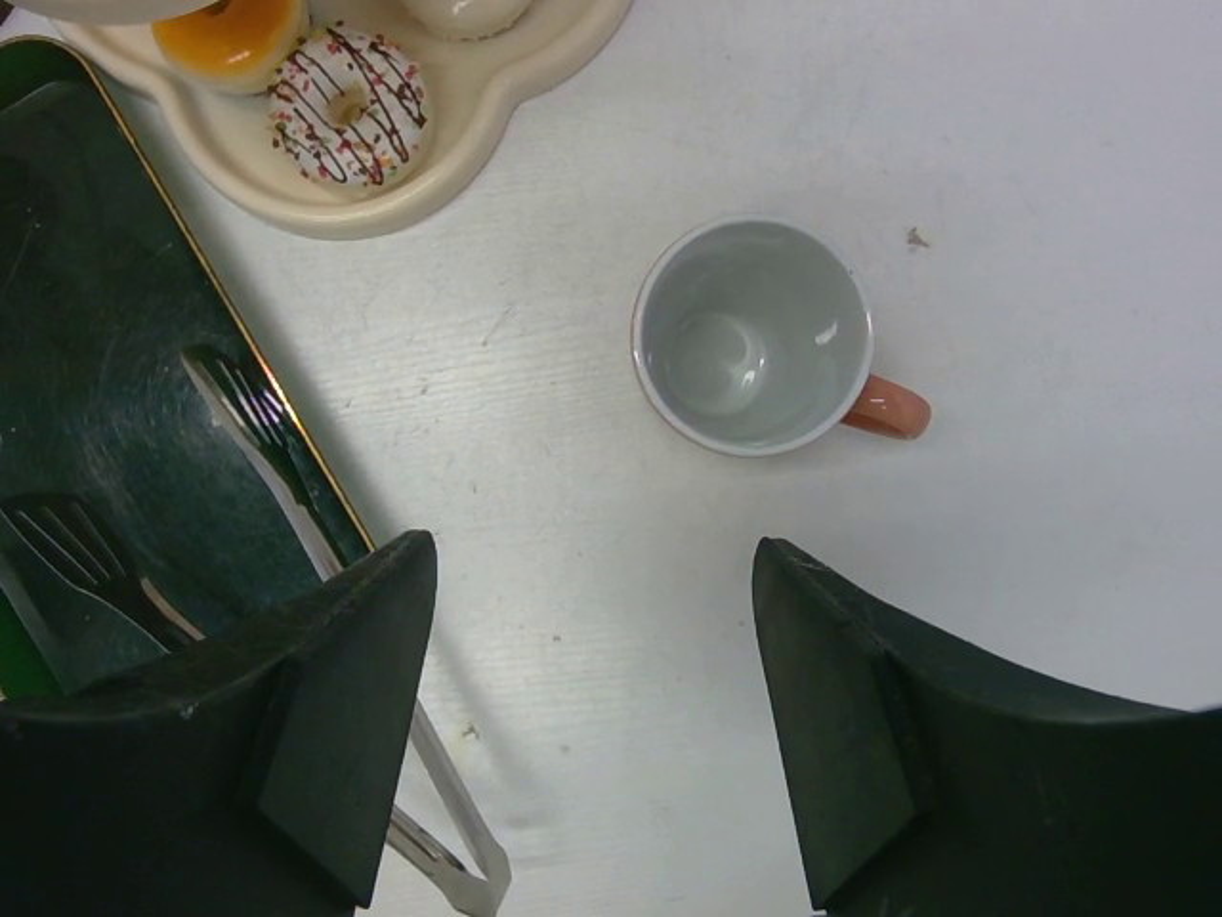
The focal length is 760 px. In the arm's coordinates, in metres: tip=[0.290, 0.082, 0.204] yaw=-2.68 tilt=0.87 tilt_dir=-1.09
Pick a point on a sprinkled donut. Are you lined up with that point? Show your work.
Sprinkled donut: pixel (348, 109)
Where the gripper would land if lowered vertically: (607, 495)
Gap right in the picture ~ -0.113 m
Gap up in the picture ~ 0.167 m
Picture right, in the arm's axes = (cos(yaw), sin(yaw)) = (cos(-2.68), sin(-2.68)) = (-0.895, -0.445)
Picture up, in the arm's axes = (-sin(yaw), cos(yaw)) = (0.445, -0.895)
Move = gap right * picture right + gap up * picture up = -0.113 * (-0.895, -0.445) + 0.167 * (0.445, -0.895) = (0.175, -0.099) m
New position = tip + move = (0.290, 0.082) + (0.175, -0.099) = (0.465, -0.017) m
Distance to move = sqrt(0.175**2 + (-0.099)**2) = 0.201 m
Lined up (within 0.02 m)? 0.201 >= 0.02, so no
